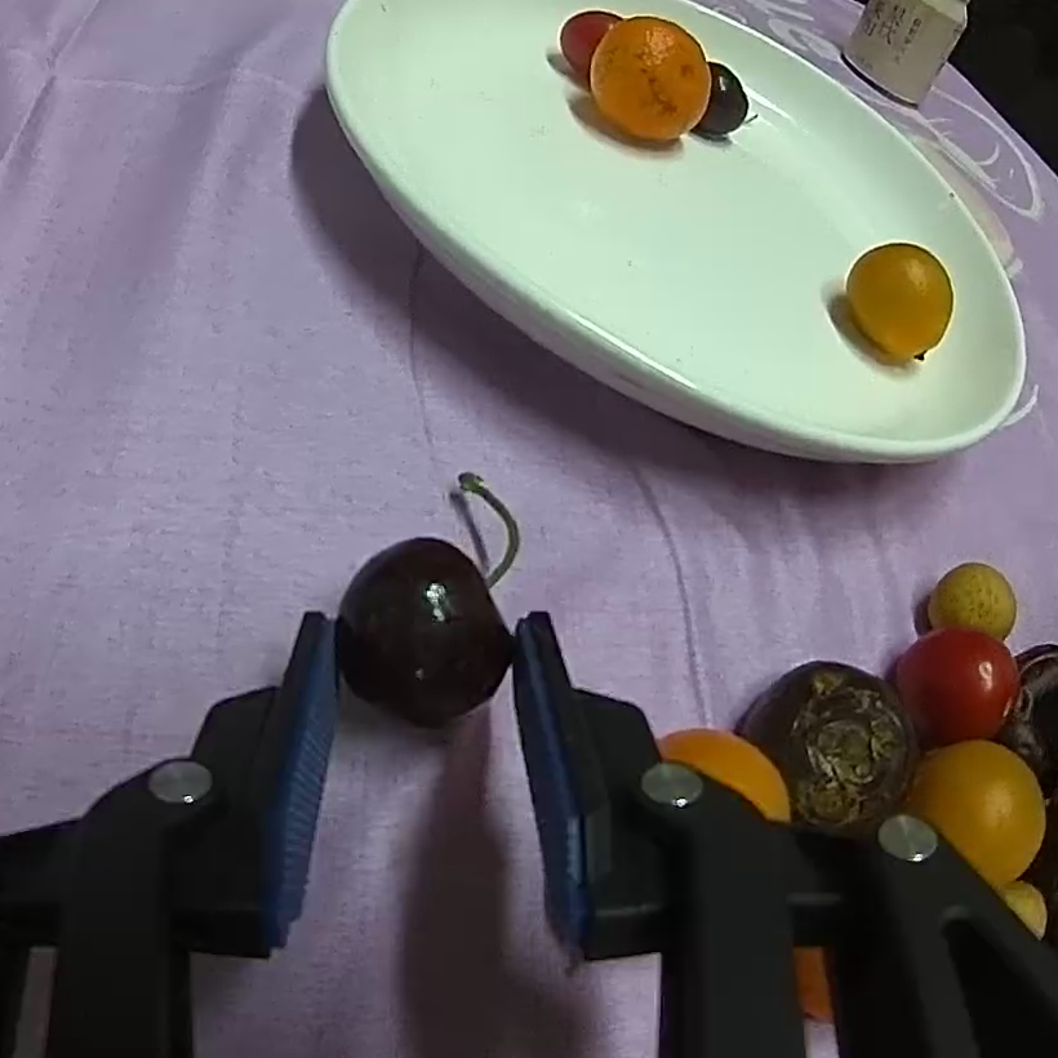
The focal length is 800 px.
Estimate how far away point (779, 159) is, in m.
0.296
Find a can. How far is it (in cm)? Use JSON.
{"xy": [907, 30], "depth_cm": 38.7}
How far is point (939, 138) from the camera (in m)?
0.403
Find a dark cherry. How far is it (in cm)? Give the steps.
Pixel: (423, 630)
Edge pixels: (385, 549), (503, 679)
Span in pixels = sqrt((503 - 385)**2 + (679 - 549)**2) = 176 px
Physical span ~ 2.7 cm
Distance = focal length * physical span / span in pixels = 800 * 2.7 / 176 = 12.3 cm
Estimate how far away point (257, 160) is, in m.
0.224
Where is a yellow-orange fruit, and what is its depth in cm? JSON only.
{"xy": [901, 299], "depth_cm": 21.0}
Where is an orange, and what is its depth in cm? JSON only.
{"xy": [650, 79], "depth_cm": 24.3}
